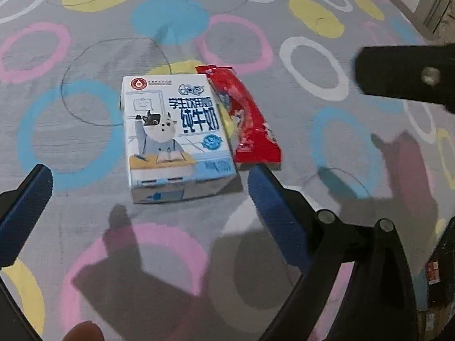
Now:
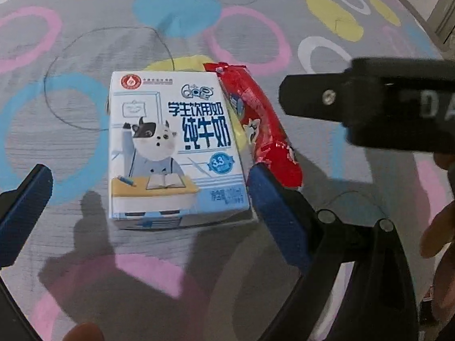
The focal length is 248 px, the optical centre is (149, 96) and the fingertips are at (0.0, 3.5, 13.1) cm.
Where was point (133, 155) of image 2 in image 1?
[145, 138]
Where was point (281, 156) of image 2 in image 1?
[261, 137]
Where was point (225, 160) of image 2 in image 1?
[215, 140]
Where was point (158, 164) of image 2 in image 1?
[164, 144]
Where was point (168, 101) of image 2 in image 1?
[168, 97]
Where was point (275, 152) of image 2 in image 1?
[256, 134]
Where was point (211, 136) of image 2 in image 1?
[203, 122]
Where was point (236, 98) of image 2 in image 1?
[223, 94]
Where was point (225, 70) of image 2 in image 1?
[214, 71]
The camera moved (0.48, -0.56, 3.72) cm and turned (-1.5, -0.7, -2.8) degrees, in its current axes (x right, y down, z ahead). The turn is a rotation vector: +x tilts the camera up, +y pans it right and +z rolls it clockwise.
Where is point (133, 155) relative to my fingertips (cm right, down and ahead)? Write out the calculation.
Same point in image 1: (145, 138)
Lens distortion: small
Without the rotation = (145, 138) rotated by (1.5, 0.7, 2.8) degrees = (146, 131)
Shift in y = 131 - 155 = -24 px
Pixels from centre = 131 - 96 = 35 px
Depth = (focal length * move down - pixels from centre * move ahead) / shift = (248 * (-0.56) - 35 * 3.72) / (-24) = (-138.88 - 130.2) / (-24) = -269.08 / (-24) = 11.2 cm
Right of the camera = (x - centre x) * depth / focal length = (133 - 149) * 11.2 / 248 = -0.7 cm
Down from the camera = (y - centre y) * depth / focal length = (155 - 96) * 11.2 / 248 = 2.7 cm
From the fingertips = (right, down, depth) - fingertips = (-0.7, 2.7, 11.2) - (0.0, 3.5, 13.1) = (-0.7, -0.8, -1.9) cm
Between the fingers? maybe
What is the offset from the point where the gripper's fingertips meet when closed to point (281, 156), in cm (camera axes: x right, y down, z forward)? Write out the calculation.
Same point in image 1: (261, 137)
Lens distortion: too large to triangulate
Estimated depth ~ 12.5 cm
Right of the camera ~ 7.6 cm
Down from the camera ~ 3.5 cm
From the fingertips = (right, down, depth) - fingertips = (7.6, 3.5, 12.5) - (0.0, 3.5, 13.1) = (7.6, 0.0, -0.6) cm
Between the fingers? no
